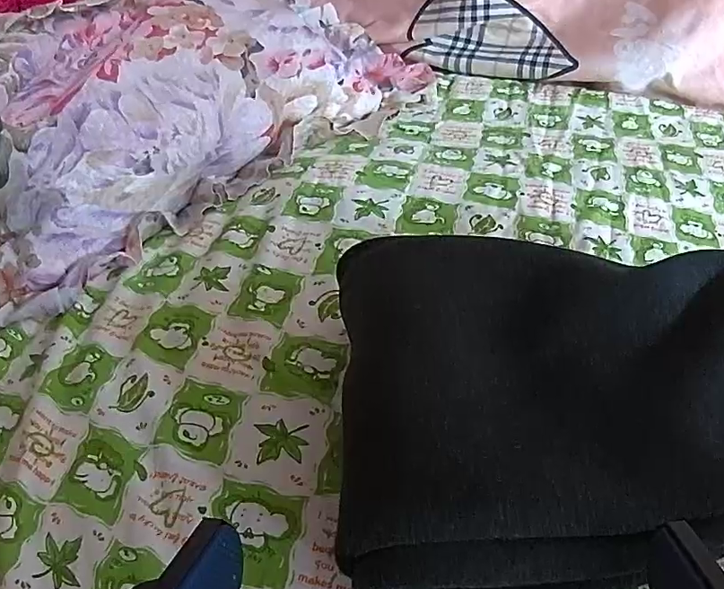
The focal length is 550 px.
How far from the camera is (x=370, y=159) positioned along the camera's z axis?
46.1 centimetres

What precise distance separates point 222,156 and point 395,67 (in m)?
0.240

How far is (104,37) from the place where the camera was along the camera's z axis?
0.389 metres

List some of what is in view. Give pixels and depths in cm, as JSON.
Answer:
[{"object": "folded dark pants", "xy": [600, 423], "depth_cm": 17.3}, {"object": "bed", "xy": [6, 451], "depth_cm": 24.0}]

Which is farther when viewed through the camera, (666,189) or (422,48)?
(422,48)

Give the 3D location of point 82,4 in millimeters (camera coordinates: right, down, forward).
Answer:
(-241, -249, 377)

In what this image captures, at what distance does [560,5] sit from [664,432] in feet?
1.615

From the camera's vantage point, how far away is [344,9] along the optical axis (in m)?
0.597

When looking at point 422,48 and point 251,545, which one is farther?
point 422,48

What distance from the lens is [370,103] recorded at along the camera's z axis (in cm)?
53.6

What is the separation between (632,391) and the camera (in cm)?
18.2

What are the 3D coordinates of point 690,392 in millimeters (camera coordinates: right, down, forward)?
(123, 35, 180)

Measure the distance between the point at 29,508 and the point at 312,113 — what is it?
0.396 m

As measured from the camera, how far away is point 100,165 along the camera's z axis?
0.367 meters

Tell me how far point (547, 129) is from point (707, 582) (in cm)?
48.6

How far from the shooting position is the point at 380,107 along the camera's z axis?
0.541 metres

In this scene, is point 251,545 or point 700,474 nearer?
point 700,474

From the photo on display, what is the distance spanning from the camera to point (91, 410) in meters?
0.264
